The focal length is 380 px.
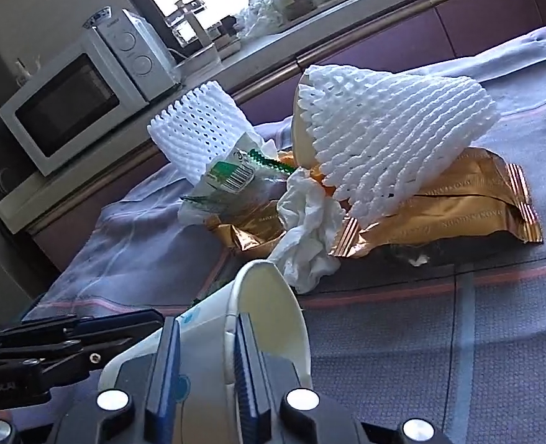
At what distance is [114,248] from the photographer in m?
0.41

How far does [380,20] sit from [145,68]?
555mm

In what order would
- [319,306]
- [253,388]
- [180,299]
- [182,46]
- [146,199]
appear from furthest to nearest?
1. [182,46]
2. [146,199]
3. [180,299]
4. [319,306]
5. [253,388]

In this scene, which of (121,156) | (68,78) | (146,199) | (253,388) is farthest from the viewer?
(68,78)

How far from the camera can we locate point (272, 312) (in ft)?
0.51

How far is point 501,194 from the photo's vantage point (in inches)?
6.32

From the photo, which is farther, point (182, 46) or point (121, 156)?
point (182, 46)

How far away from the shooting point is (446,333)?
143 millimetres

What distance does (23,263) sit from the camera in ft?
2.53

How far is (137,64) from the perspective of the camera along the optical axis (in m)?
0.83

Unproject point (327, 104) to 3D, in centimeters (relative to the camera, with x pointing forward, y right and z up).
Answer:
(21.5, 3.3, 6.8)

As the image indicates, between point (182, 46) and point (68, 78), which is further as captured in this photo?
point (182, 46)

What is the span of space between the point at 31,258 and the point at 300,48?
31.02 inches

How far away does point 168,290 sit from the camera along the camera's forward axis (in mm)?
281

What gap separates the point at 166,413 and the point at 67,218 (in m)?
0.81

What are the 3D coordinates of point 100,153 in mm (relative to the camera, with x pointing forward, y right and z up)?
(712, -344, 142)

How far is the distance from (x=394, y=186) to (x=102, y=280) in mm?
300

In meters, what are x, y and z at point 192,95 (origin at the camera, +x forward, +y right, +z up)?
(0.291, -0.062, 0.102)

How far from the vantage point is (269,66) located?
2.262ft

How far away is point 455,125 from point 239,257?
0.553ft

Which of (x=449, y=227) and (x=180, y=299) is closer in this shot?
(x=449, y=227)

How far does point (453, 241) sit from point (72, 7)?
52.86 inches

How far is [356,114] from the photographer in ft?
0.66
